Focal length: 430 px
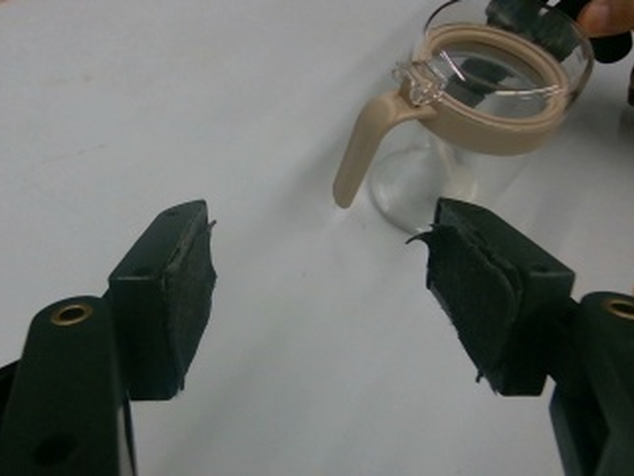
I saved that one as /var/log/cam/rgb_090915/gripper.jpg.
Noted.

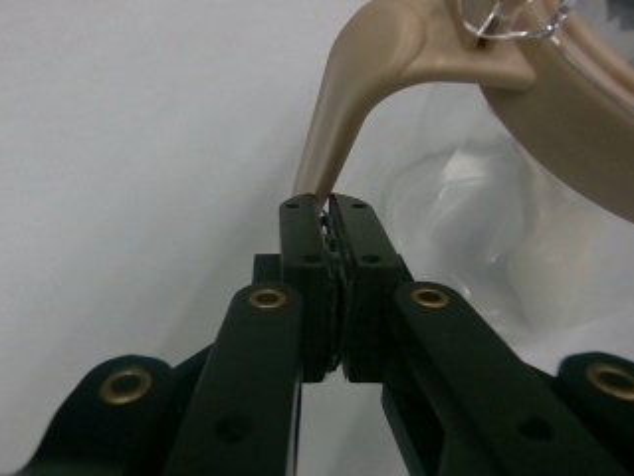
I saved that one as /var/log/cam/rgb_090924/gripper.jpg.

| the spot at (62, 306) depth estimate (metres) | 0.129 |
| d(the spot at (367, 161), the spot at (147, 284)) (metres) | 0.091 |
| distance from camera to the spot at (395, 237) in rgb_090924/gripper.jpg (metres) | 0.155 |
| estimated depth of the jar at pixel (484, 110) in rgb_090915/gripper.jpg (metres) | 0.195 |
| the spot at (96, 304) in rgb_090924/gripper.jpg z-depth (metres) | 0.130 |
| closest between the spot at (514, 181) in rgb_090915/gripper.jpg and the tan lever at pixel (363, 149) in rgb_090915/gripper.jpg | tan lever at pixel (363, 149) in rgb_090915/gripper.jpg |
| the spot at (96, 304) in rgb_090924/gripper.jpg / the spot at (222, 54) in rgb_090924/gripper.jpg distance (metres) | 0.115 |
